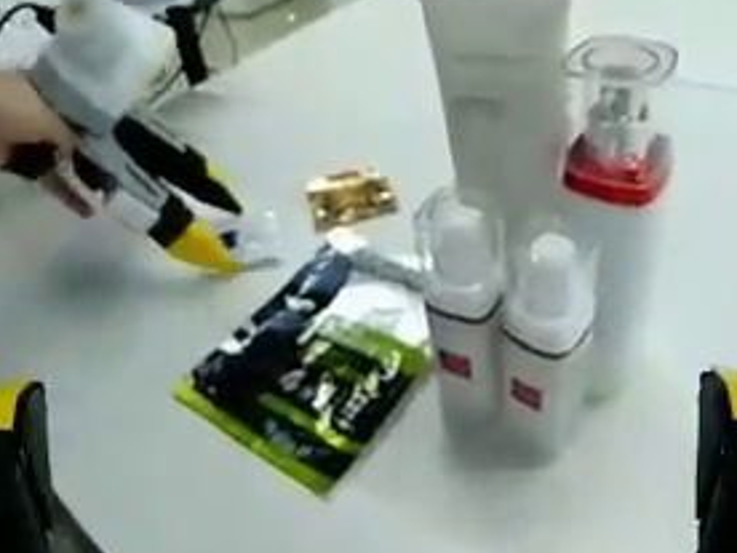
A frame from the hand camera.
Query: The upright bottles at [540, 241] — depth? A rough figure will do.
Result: 18 centimeters
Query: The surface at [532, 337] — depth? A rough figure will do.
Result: 19 centimeters
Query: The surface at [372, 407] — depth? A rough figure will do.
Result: 28 centimeters
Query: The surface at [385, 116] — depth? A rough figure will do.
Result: 53 centimeters
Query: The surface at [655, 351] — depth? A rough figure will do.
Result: 27 centimeters
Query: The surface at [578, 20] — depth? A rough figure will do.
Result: 64 centimeters
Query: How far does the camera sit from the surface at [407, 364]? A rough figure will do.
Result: 30 centimeters
